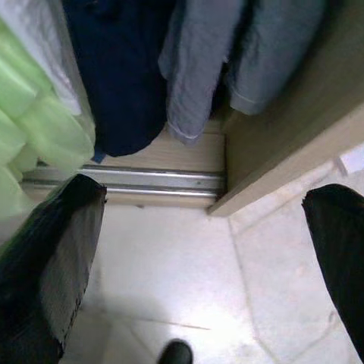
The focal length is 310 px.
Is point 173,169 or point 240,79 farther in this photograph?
point 173,169

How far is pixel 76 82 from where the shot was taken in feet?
1.215

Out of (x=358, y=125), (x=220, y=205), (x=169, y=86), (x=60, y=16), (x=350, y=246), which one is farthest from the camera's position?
(x=220, y=205)

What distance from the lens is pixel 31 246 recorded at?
0.062 metres

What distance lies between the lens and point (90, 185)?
0.092 m

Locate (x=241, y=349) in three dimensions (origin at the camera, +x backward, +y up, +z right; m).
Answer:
(-0.656, -0.357, 0.126)

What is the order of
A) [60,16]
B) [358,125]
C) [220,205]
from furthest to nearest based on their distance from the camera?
[220,205] > [60,16] > [358,125]

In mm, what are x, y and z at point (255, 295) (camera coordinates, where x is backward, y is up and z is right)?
(-686, -252, 163)

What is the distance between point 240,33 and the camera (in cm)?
28.5

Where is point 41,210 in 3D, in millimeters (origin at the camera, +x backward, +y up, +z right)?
(-73, -7, -33)

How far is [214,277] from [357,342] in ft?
2.077

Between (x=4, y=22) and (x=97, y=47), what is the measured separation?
0.093 metres

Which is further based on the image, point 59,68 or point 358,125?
point 59,68

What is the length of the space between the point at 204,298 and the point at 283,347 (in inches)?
7.85

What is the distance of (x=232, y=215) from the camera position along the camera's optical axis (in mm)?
724

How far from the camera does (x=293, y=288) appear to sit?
70.1 cm

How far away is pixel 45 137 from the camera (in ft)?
1.250

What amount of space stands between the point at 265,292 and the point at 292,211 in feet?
0.659

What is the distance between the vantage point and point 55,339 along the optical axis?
6.9cm

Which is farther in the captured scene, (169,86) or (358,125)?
(169,86)

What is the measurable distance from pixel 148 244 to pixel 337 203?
62.9cm

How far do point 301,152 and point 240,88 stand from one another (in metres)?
0.097

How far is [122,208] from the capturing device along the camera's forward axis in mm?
703
